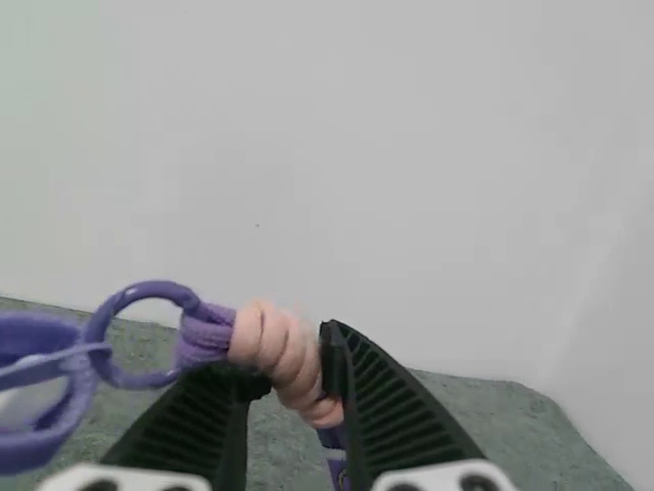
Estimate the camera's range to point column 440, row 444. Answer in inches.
3.2 in

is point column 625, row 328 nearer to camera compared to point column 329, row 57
No

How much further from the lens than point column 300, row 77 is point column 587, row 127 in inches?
4.4 in

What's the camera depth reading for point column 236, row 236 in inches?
18.7 in

